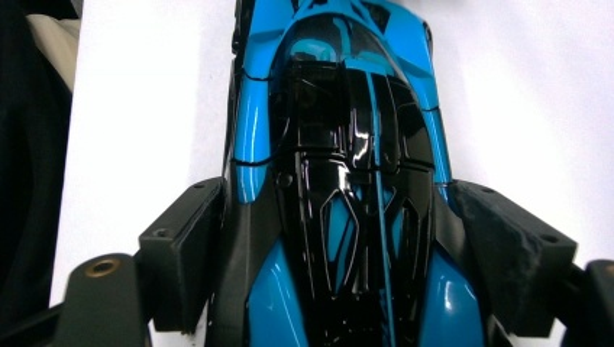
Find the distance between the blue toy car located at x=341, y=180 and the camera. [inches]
2.8 in from the camera.
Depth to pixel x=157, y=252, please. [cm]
Depth: 6.1 cm.
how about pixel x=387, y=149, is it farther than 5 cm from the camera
yes
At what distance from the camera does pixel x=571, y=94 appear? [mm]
It's 137 mm away.
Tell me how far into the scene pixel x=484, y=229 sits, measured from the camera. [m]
Around 0.075 m.
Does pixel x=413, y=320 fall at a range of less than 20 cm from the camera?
yes
